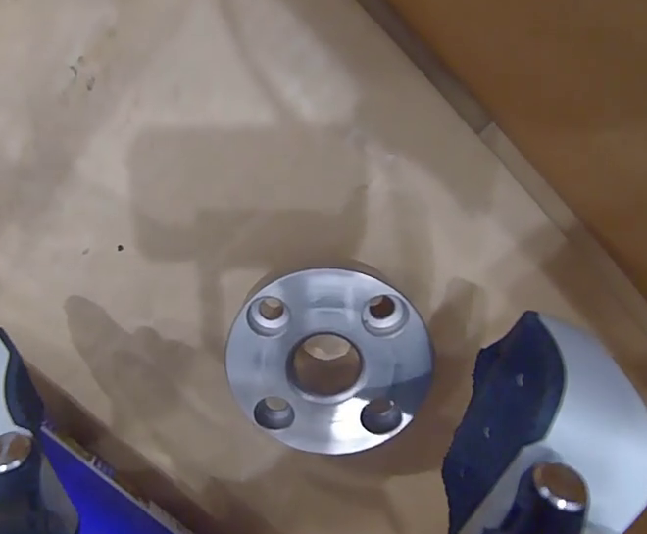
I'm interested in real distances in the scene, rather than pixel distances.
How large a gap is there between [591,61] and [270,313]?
0.084 m

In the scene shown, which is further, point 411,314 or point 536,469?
point 411,314

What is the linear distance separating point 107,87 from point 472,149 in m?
0.103

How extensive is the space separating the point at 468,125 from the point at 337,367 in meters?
0.074

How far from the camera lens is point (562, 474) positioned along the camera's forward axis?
0.247 feet

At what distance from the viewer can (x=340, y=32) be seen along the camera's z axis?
0.416 ft

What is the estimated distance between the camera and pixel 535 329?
0.096 meters

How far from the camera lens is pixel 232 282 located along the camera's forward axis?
0.473 ft

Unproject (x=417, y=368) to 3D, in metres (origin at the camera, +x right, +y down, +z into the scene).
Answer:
(0.023, 0.027, 0.124)

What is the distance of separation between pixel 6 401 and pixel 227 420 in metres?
0.085

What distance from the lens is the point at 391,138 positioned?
13.4 cm

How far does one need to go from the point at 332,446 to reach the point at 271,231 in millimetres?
65

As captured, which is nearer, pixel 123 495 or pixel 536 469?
pixel 536 469

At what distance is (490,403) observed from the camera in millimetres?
98

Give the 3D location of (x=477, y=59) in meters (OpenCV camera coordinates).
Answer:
(0.031, -0.043, 0.104)

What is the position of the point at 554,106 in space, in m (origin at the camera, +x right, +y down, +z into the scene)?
(0.042, -0.029, 0.093)

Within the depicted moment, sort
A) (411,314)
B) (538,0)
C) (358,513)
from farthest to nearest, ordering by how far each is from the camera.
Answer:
(358,513), (411,314), (538,0)

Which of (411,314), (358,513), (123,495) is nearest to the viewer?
(411,314)

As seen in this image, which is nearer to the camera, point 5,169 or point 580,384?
point 580,384

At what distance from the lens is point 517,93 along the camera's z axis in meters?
0.102

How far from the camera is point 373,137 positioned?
0.438ft

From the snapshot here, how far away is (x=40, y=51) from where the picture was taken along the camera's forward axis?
0.415 feet

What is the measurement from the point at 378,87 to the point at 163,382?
11.4 centimetres
